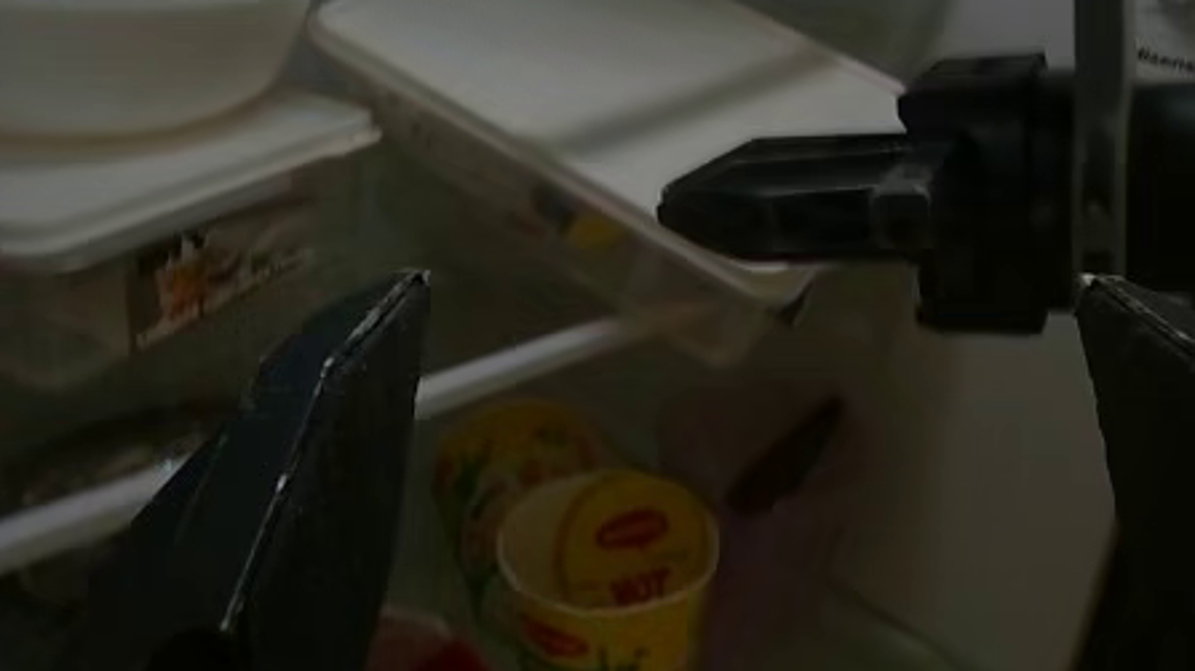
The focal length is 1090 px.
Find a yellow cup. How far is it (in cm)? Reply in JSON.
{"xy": [608, 661], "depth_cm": 39.9}
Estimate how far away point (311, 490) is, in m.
0.076
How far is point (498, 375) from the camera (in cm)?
35.3
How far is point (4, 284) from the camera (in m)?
0.295
